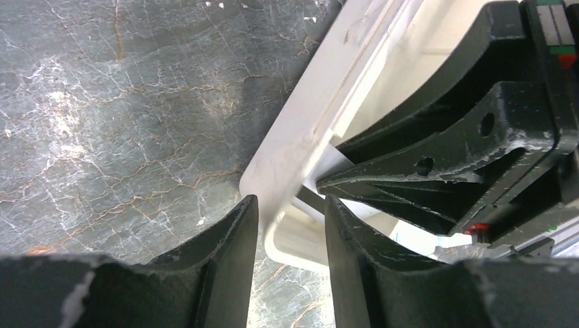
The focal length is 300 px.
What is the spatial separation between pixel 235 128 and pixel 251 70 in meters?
0.037

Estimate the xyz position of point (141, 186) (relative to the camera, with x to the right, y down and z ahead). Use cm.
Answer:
(-8.9, 1.3, 17.1)

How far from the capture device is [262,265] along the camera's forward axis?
0.229 meters

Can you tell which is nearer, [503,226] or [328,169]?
[503,226]

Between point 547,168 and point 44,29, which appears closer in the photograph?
point 547,168

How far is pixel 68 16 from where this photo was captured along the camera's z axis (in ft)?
0.442

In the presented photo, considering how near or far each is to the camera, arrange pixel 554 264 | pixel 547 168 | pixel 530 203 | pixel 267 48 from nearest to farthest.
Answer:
1. pixel 554 264
2. pixel 547 168
3. pixel 530 203
4. pixel 267 48

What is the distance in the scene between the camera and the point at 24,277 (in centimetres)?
3.3

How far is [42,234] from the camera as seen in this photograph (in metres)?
0.154

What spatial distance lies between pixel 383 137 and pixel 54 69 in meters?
0.163

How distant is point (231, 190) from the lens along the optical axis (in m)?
0.198

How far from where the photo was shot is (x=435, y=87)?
12.7 cm

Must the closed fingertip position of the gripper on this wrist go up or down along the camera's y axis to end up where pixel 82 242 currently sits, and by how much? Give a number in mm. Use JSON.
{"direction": "down", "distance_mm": 25}

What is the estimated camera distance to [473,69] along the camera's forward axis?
107 millimetres

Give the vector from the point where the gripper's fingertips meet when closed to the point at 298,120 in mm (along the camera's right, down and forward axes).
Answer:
(4, -44, 18)

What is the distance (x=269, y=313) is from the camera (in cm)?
24.7

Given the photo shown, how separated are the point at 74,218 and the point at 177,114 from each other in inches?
3.12

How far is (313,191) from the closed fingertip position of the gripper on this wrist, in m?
0.038

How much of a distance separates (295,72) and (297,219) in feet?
0.332

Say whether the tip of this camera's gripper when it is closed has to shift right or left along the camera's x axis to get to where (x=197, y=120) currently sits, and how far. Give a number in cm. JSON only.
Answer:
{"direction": "left", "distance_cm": 5.5}

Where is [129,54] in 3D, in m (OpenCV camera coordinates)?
(-0.084, -0.057, 0.150)

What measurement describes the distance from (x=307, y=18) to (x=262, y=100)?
60mm

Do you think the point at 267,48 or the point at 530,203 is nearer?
the point at 530,203

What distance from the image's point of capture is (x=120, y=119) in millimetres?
156

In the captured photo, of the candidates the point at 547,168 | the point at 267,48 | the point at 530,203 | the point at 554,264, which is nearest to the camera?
the point at 554,264

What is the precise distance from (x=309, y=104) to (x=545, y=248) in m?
0.540

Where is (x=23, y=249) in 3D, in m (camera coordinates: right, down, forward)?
(-0.141, 0.044, 0.152)
